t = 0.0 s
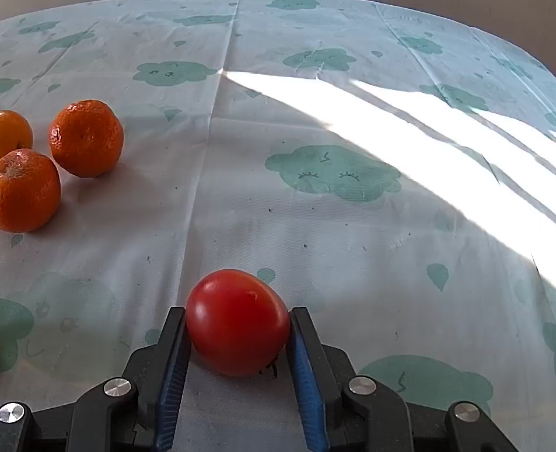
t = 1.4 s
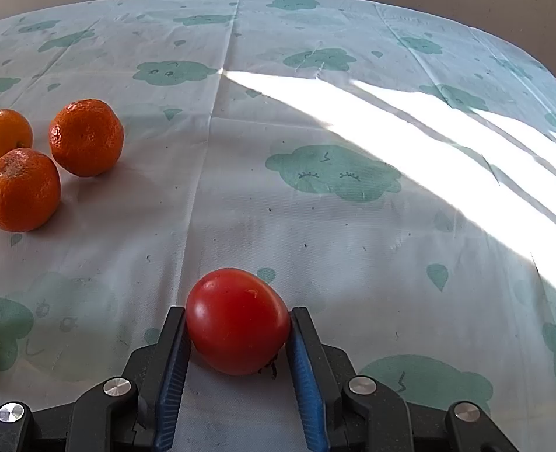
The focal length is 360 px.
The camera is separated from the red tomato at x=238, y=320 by 9.9cm.
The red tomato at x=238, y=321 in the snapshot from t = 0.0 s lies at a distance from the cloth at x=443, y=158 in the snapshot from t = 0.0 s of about 17.0cm.
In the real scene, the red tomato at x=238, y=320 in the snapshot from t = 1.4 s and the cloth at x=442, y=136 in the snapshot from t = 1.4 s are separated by 19.5cm, point to point.
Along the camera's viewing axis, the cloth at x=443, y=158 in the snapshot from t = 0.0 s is 20.4cm out.
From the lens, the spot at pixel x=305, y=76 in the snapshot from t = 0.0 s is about 25.2cm away.
